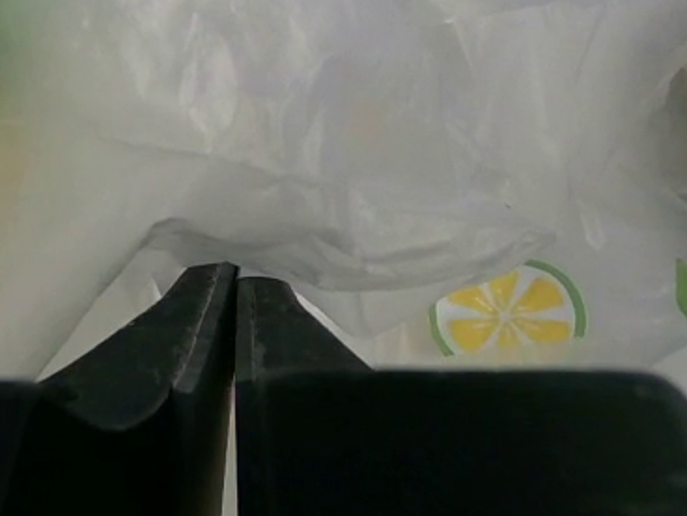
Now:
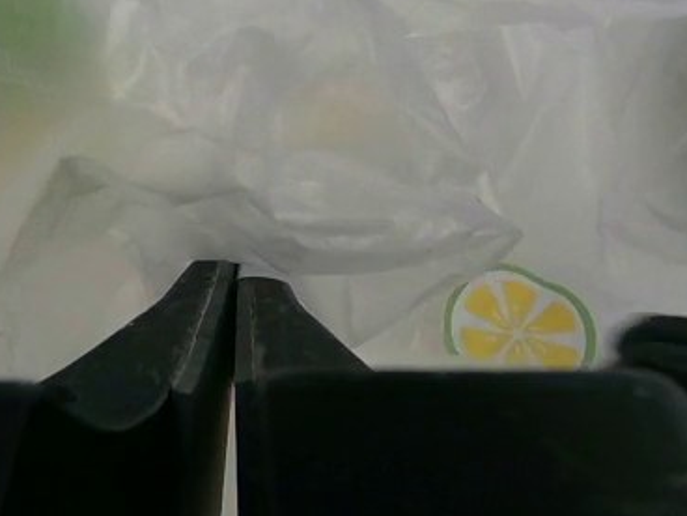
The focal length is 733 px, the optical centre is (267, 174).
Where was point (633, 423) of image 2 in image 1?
on the gripper
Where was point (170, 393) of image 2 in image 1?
on the gripper
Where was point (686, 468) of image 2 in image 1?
on the gripper
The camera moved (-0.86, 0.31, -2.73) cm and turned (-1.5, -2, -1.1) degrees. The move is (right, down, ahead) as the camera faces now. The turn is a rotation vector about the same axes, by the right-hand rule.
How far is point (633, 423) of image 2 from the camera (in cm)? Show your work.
Same point in image 1: it moves with the camera, so can't triangulate
Depth: about 3.3 cm
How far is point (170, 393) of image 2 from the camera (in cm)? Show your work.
Same point in image 1: it moves with the camera, so can't triangulate
Depth: about 7.2 cm
